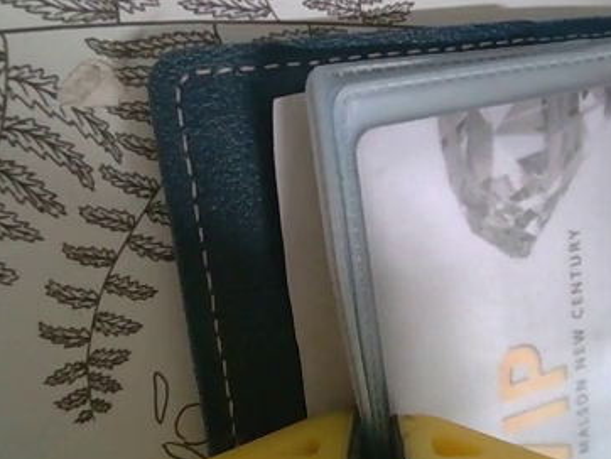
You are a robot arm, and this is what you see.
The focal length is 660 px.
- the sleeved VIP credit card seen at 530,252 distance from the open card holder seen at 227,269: 4 cm
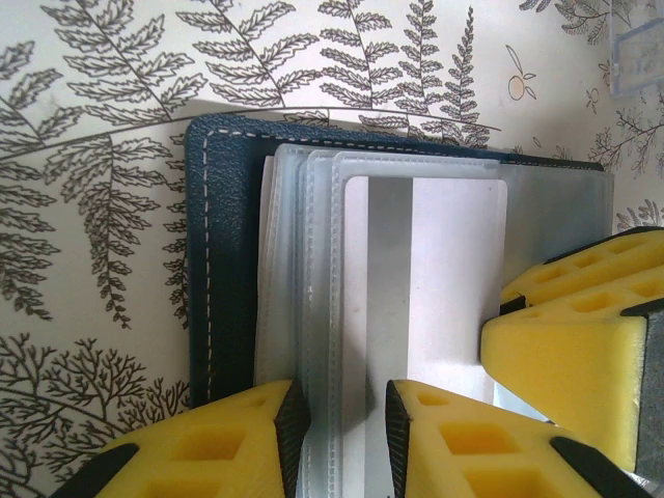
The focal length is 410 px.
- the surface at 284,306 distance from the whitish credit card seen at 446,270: 4 cm
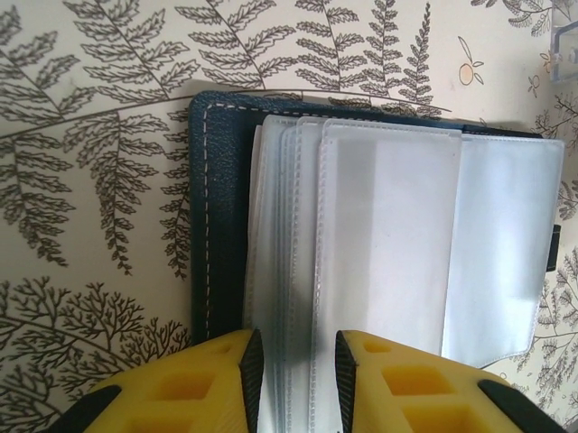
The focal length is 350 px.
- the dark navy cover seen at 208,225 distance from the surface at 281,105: 4 cm
